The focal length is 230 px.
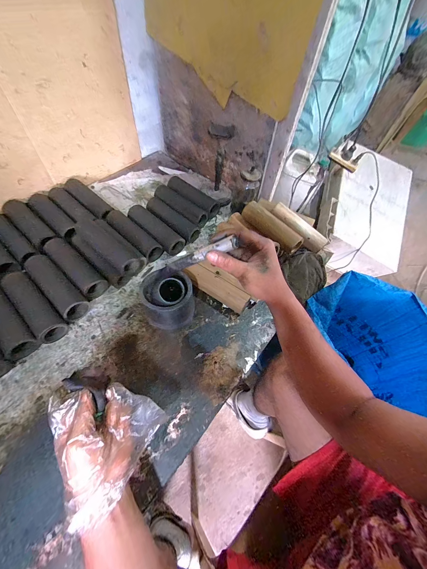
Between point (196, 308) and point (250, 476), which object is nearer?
point (196, 308)

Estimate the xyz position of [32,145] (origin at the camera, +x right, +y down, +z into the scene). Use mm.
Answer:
(-462, -356, 586)

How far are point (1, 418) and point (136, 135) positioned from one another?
2.762 ft

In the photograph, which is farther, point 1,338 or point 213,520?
point 213,520

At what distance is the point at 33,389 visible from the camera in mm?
427

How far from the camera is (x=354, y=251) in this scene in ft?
2.912

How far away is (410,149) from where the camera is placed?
145.0 centimetres

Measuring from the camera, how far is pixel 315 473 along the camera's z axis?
402 mm

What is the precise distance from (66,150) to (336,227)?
3.098 ft

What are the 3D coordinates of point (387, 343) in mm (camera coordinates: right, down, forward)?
(450, 153, 595)

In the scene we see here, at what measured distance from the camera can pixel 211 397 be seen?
0.443 meters

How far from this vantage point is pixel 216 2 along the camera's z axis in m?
0.494

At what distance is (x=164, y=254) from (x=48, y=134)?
42.9 cm

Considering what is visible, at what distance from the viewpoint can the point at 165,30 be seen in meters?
0.594

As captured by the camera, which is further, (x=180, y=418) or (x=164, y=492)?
(x=164, y=492)

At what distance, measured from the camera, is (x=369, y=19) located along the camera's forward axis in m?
0.834

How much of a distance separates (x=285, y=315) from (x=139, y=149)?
2.656 feet

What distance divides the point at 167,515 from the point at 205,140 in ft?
3.605

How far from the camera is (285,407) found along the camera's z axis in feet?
1.425

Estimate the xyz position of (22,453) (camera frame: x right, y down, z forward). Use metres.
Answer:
(-0.314, 0.277, 0.377)

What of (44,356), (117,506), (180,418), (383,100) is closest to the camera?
(117,506)

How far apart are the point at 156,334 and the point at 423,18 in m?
2.427

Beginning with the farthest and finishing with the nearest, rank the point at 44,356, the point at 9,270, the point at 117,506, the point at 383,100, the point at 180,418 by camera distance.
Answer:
the point at 383,100
the point at 9,270
the point at 44,356
the point at 180,418
the point at 117,506
